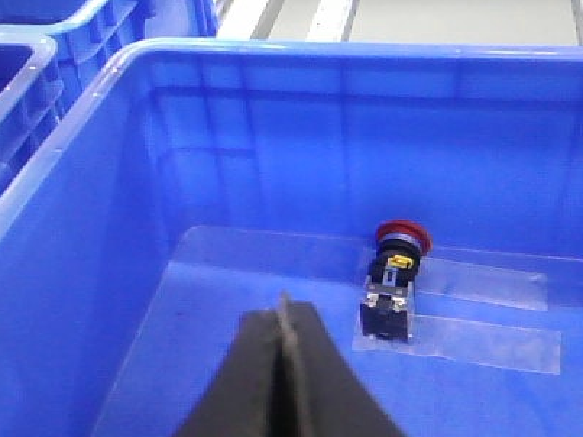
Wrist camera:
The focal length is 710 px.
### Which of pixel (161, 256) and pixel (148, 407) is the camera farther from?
pixel (161, 256)

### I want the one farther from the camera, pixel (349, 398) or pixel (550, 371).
pixel (550, 371)

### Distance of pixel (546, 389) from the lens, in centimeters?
approx. 43.5 centimetres

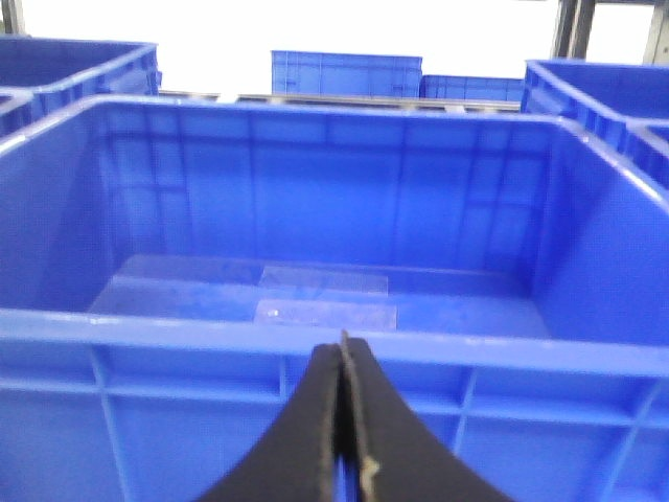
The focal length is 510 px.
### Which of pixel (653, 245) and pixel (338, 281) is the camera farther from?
pixel (338, 281)

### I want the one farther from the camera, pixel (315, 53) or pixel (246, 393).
pixel (315, 53)

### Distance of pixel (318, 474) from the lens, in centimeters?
approx. 6.7 centimetres

